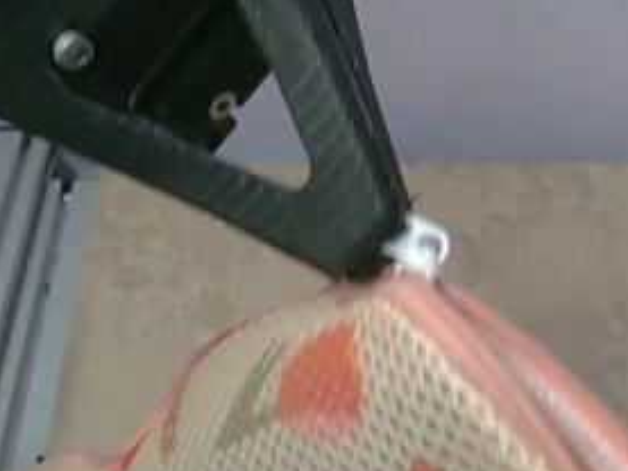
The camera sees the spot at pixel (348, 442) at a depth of 0.144 meters.
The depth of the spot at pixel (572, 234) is 0.601 meters.
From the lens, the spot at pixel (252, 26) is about 0.153 meters away.
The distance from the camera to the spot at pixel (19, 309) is 0.552 meters.
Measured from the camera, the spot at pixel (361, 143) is 0.146 meters away.
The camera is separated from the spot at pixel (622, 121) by 0.691 meters.
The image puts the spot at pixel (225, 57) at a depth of 0.184 meters.
